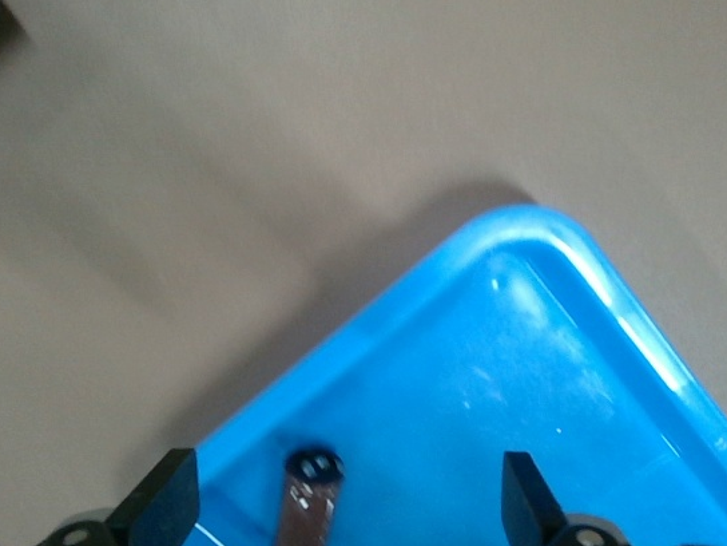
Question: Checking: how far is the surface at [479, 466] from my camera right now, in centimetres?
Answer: That's 25.9cm.

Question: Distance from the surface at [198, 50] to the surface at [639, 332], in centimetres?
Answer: Best guess: 21.4cm.

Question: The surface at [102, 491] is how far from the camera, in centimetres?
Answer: Around 26.8cm.

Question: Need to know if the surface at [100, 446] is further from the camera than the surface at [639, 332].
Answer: yes

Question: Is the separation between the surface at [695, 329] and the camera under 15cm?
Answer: no

